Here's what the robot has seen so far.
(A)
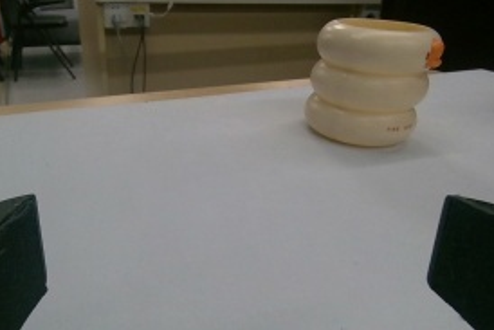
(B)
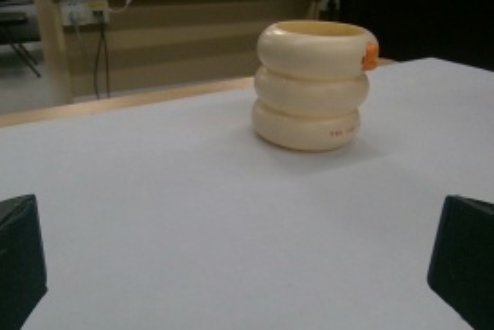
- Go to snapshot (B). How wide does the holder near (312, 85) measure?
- 9.8 cm
